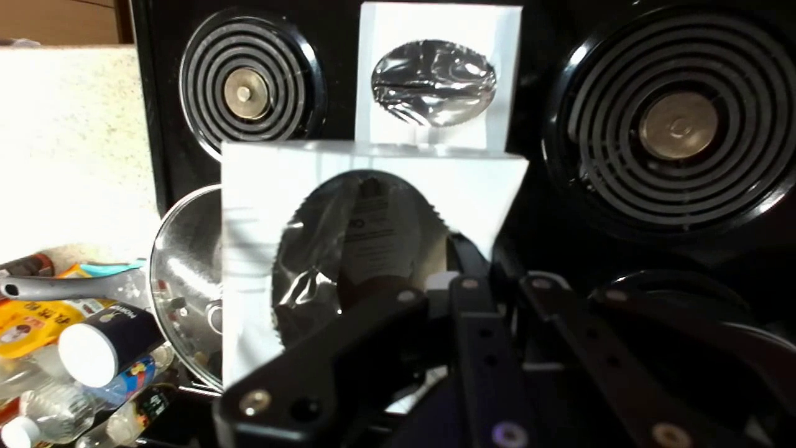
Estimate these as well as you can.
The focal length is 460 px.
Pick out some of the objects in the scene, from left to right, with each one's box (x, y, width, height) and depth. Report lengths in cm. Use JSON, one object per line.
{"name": "yellow snack package", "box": [0, 264, 114, 94], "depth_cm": 60.0}
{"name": "clear plastic bottle", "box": [0, 345, 72, 55], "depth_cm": 60.6}
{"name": "clear plastic bottle", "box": [0, 382, 99, 66], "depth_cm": 60.1}
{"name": "black paper cup", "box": [58, 303, 107, 85], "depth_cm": 57.4}
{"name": "clear plastic bottle", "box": [75, 383, 102, 65], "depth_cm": 64.6}
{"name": "clear plastic bottle", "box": [85, 344, 89, 65], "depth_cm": 65.6}
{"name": "coil stove burner", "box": [180, 12, 145, 149], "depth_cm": 51.0}
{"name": "coil stove burner", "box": [555, 13, 241, 222], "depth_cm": 41.8}

